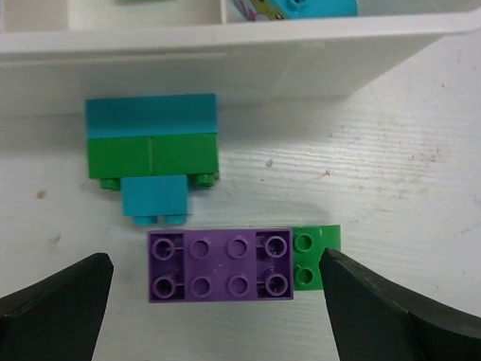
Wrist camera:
Prompt: Measured perpendicular to the gripper's pointing axis, is the purple sloped brick at (x=274, y=242) at most 14mm away? (yes/no)
Response: no

Prompt: where is the purple sloped brick at (x=274, y=242) relative to the green brick at (x=311, y=239) in camera left/right, up/down, forward/back terms? (Unit: millimetres) Count right and down and forward as positive.
Response: (-19, 1, -9)

